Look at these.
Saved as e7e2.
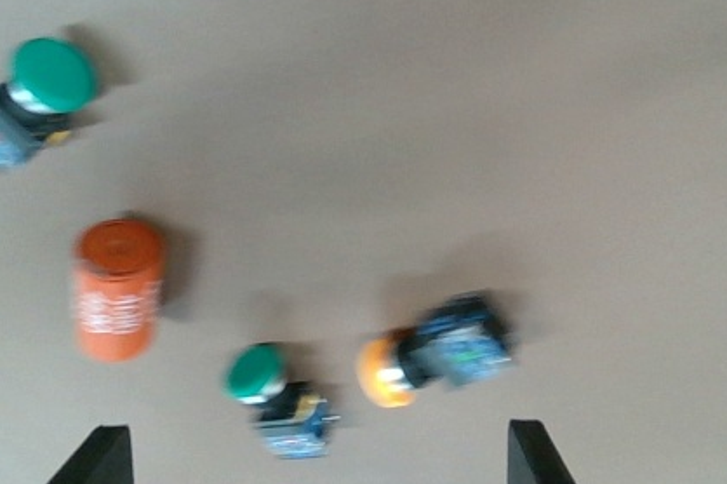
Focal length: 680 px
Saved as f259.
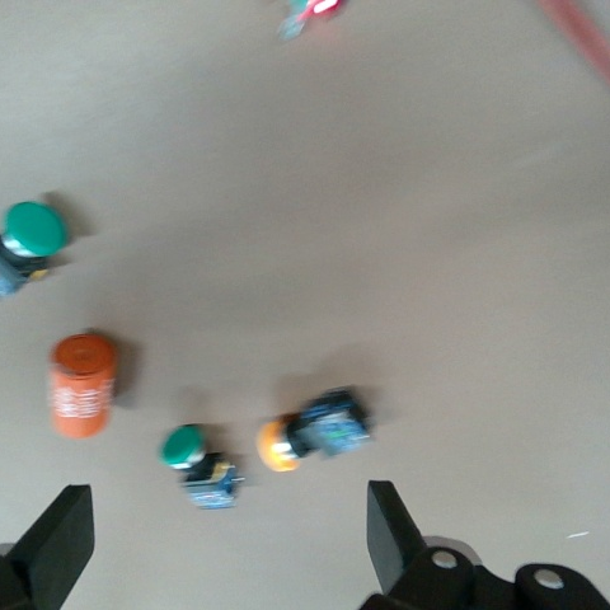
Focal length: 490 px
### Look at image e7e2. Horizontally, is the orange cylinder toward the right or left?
left

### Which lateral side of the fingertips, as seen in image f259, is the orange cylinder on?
left

